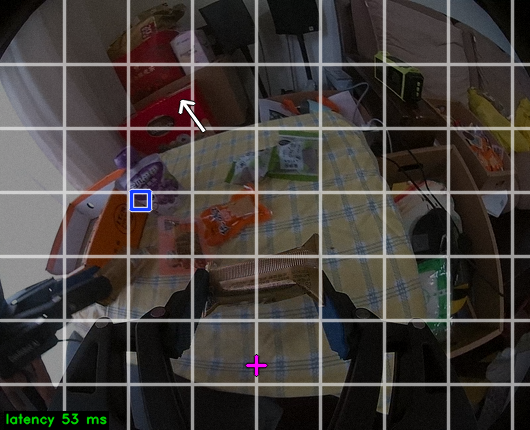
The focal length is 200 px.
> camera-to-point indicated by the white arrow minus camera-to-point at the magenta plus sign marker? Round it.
around 38 centimetres
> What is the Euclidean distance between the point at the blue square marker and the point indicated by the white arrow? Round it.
around 45 centimetres
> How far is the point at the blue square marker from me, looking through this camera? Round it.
around 25 centimetres
